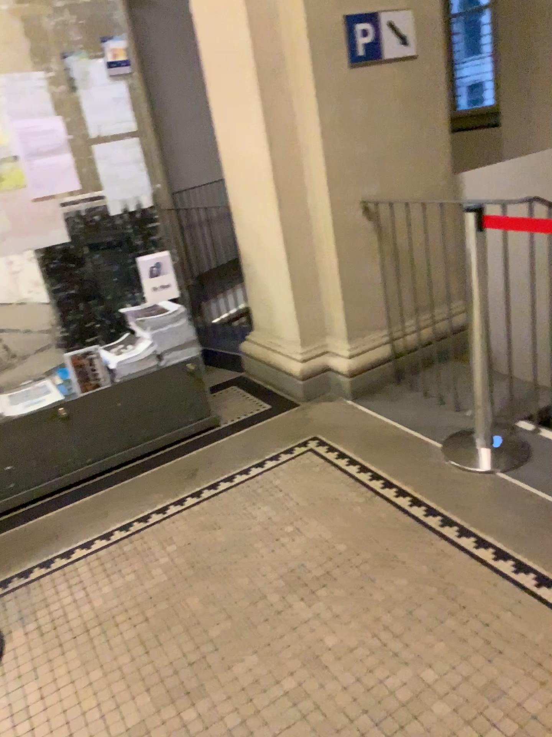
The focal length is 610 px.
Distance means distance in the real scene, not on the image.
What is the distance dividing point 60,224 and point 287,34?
1.34 meters

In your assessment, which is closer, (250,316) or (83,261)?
(83,261)

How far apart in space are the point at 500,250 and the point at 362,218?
4.21 ft

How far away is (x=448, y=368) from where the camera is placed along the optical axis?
10.8ft

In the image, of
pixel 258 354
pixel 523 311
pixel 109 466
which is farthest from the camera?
pixel 523 311

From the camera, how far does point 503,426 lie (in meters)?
2.66

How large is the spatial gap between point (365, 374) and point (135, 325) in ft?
4.11

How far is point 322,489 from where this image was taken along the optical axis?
2496mm

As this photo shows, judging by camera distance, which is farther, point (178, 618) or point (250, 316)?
point (250, 316)

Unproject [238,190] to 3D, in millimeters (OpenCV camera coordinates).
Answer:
(-193, -909, 3232)

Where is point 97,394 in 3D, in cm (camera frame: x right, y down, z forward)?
(-85, 16, 290)

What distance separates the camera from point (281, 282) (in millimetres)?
3225

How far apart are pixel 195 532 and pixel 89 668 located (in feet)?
2.14

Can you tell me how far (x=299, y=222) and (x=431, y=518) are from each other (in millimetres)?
1640

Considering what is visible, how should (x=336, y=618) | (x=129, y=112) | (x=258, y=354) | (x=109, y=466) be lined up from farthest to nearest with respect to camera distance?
(x=258, y=354) > (x=109, y=466) > (x=129, y=112) > (x=336, y=618)

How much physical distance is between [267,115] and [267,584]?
2.15 meters

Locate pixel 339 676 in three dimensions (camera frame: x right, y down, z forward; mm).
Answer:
(175, 855, 1639)

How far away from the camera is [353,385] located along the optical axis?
3295 millimetres

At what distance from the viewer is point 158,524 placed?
2467mm

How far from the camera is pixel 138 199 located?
2777 millimetres

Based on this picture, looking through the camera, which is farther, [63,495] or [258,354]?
[258,354]

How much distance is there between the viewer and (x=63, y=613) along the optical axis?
2.07 m

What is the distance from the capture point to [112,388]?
2.93 meters
